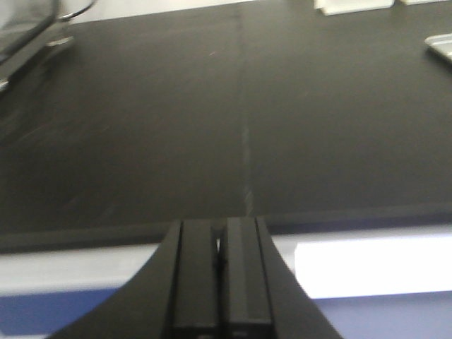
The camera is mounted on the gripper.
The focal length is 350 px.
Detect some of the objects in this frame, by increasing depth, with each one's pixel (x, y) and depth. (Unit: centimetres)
1. black metal frame: [190, 288], 8.4 cm
2. black metal frame: [294, 224], 28.3 cm

